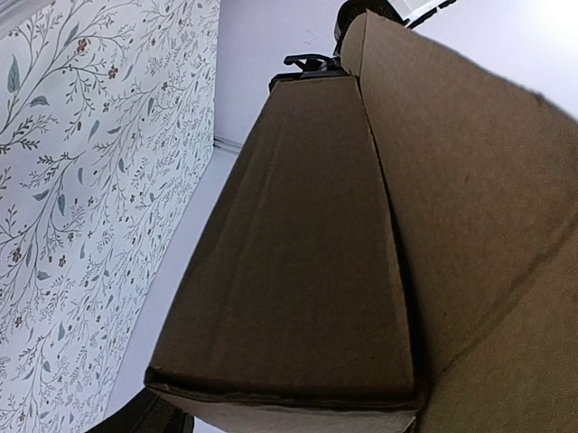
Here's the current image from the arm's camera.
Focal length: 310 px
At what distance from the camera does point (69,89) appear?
Around 25.1 centimeters.
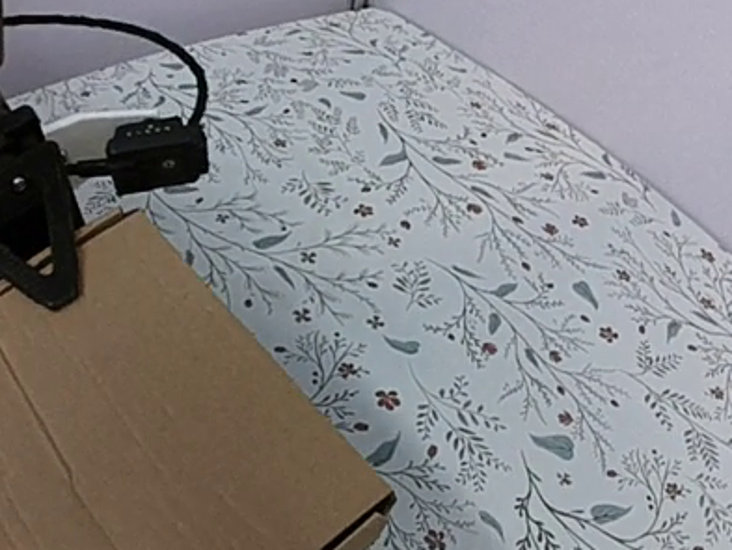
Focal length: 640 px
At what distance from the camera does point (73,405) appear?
Around 22.0 centimeters.
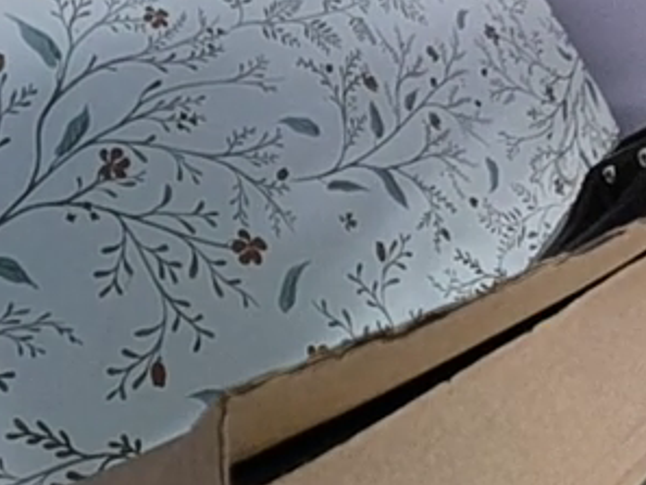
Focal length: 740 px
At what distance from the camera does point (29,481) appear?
Around 24.1 centimeters.
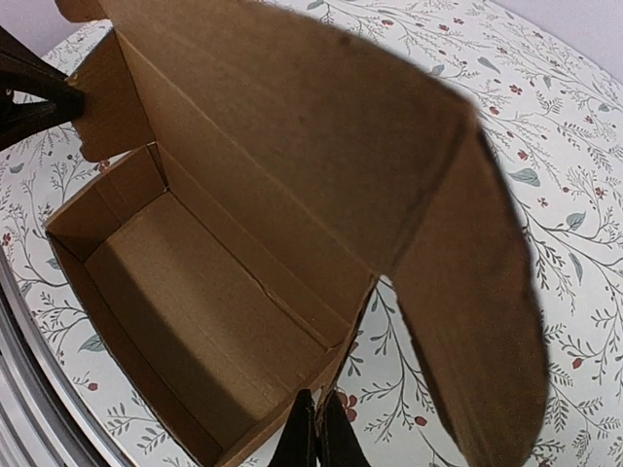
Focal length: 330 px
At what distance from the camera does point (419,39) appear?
Around 32.8 centimeters.
